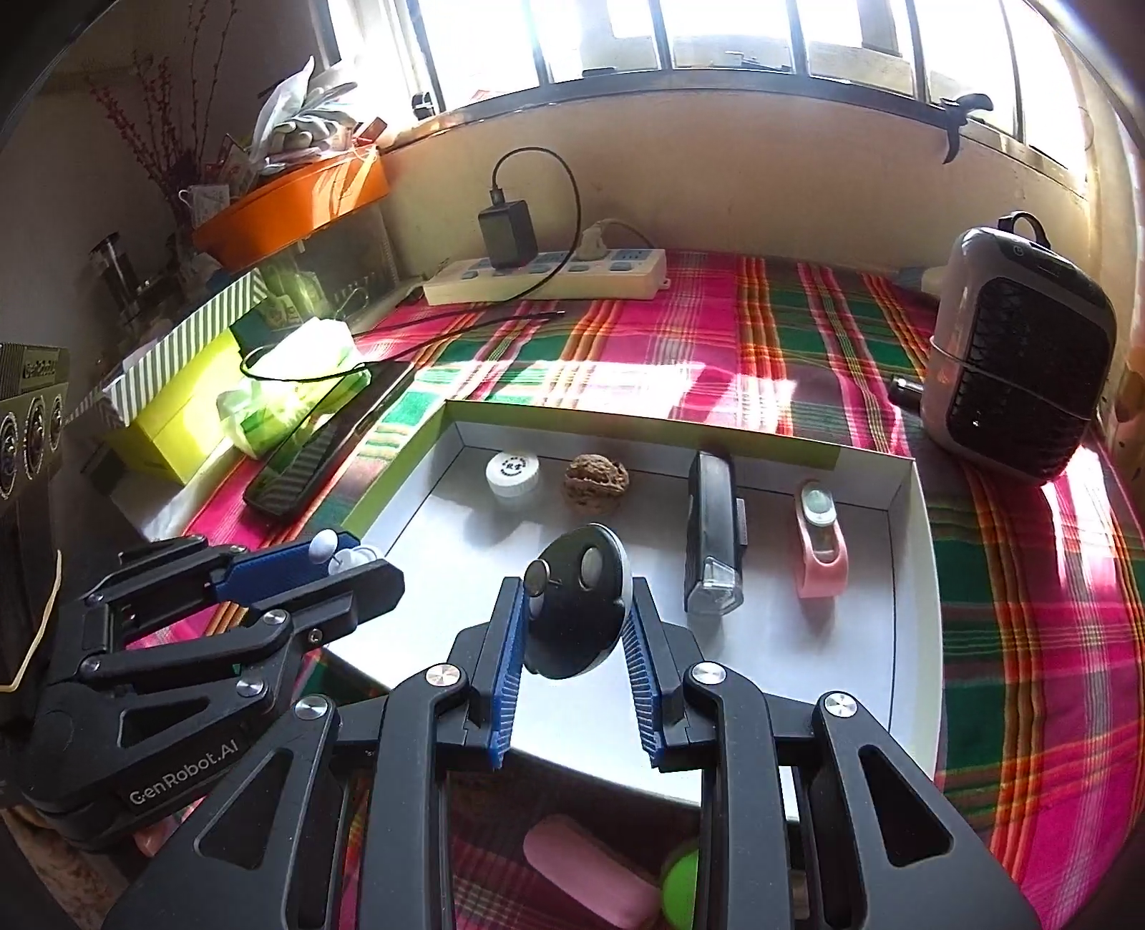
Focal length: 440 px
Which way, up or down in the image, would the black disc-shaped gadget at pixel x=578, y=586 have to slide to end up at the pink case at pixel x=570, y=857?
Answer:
down
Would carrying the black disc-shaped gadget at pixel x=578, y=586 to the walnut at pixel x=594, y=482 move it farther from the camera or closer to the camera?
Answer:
farther
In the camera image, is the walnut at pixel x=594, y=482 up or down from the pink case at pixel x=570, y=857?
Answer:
up
